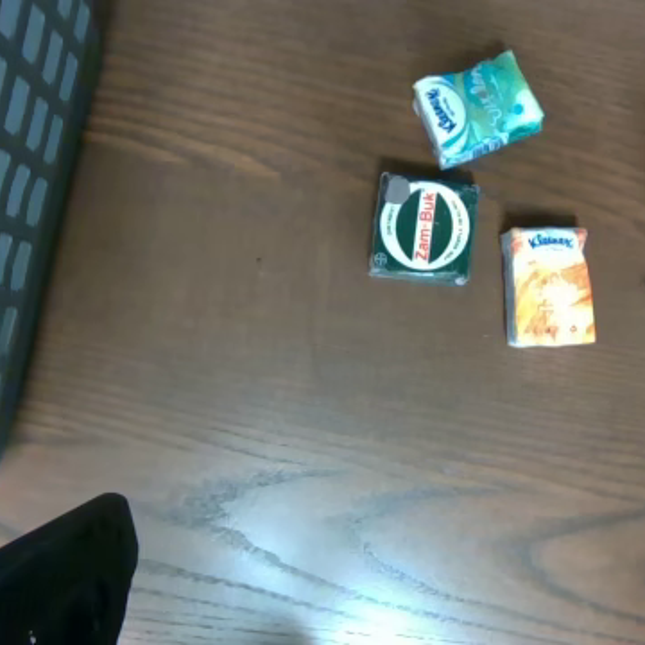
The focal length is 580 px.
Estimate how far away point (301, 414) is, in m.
0.370
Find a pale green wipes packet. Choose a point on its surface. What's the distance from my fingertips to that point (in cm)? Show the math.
Where the fingertips would meet: at (405, 529), depth ≈ 9.5 cm
Pale green wipes packet: at (475, 104), depth ≈ 35.7 cm
Ahead = object depth - fingertip depth = 35.7 - 9.5 = 26.2 cm
Right of the fingertips ≈ 4.0 cm
Down from the fingertips ≈ -16.8 cm
Total distance = √(ahead² + right² + down²) = √(26.2² + 4.0² + (-16.8)²) = 31.4 cm
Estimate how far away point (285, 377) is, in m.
0.371
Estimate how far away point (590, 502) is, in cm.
38.3
